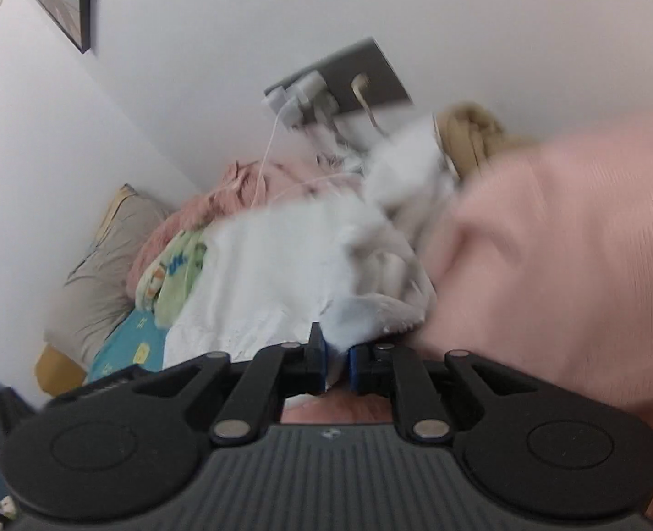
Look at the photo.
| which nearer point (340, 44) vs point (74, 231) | point (340, 44) |
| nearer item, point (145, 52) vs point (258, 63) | point (258, 63) |
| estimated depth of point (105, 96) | 1044 millimetres |
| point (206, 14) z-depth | 440 millimetres |
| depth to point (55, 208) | 1013 millimetres |
